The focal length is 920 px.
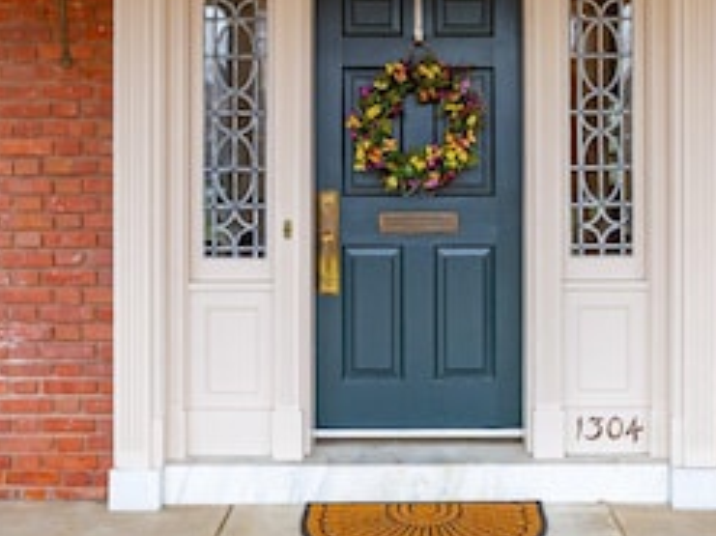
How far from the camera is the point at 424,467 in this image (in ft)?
12.6

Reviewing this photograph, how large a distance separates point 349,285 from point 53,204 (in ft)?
4.10

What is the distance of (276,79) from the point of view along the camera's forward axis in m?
3.74

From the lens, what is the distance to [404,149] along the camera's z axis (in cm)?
389

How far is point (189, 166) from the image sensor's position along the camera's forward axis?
3854 mm

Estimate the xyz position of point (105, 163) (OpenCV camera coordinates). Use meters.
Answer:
(-1.01, -0.44, 3.81)

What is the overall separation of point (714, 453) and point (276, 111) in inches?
88.4

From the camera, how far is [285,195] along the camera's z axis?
3812 mm

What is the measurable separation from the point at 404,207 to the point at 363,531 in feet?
4.24

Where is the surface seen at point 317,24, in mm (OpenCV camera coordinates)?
(-170, -1052, 3881)

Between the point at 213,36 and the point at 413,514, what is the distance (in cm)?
209

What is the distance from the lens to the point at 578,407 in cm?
386

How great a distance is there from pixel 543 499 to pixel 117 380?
177 cm

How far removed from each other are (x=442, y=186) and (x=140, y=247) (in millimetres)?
1251

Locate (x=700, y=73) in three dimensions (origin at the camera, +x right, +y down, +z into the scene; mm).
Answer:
(1376, -778, 3512)

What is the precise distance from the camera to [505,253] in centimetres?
393

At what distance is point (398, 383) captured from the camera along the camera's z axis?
13.3 feet

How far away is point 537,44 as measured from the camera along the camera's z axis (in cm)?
365
